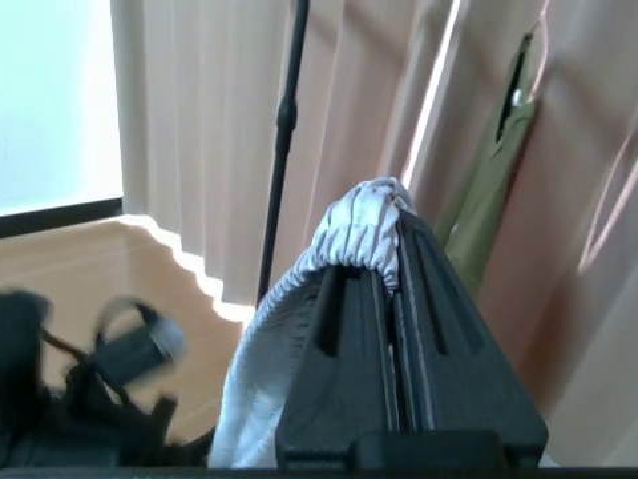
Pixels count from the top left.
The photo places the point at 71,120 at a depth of 1.65 m.
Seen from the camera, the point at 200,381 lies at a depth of 1.19 m.
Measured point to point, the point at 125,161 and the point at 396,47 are 1.14 m apart.
